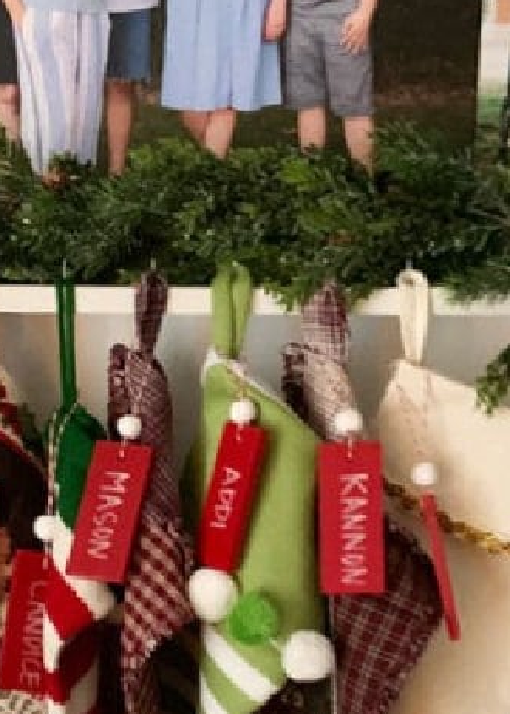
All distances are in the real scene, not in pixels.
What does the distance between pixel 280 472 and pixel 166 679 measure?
0.70 feet

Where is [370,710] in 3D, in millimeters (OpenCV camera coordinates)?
(86, 260, 969)

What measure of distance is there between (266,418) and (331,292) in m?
0.10

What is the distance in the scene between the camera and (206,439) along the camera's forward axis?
3.25 feet

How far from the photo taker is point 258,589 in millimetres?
948

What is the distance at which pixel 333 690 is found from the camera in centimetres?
98

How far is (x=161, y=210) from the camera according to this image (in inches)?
39.2

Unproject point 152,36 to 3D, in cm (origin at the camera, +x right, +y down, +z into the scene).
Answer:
(-8, -25, 107)

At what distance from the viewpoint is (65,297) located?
1.00 metres

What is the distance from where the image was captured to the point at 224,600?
936 mm

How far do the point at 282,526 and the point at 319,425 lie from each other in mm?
89

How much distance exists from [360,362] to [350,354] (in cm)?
1

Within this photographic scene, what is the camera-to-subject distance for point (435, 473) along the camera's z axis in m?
0.99

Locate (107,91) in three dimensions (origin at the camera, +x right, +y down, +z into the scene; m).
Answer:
(-0.12, -0.21, 1.07)

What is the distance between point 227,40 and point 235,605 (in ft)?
1.44

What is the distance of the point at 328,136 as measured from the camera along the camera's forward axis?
1.08 metres

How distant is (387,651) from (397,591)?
45 mm

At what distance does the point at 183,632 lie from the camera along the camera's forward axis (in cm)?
102
